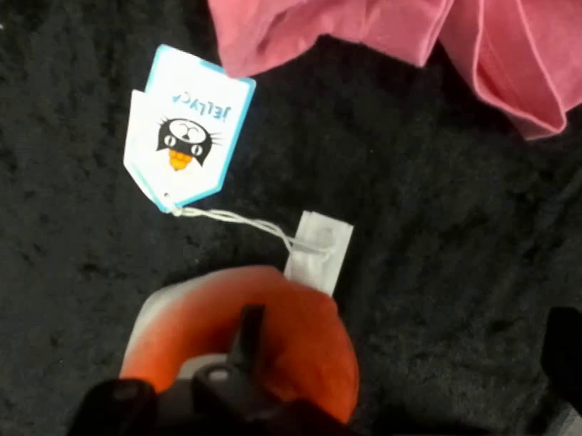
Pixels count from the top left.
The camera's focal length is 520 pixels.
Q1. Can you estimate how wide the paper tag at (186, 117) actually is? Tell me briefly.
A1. Looks like 3.7 cm.

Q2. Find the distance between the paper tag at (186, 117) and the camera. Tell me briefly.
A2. About 18.3 cm.

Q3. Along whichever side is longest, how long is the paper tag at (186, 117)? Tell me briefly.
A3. 5.4 cm, roughly.

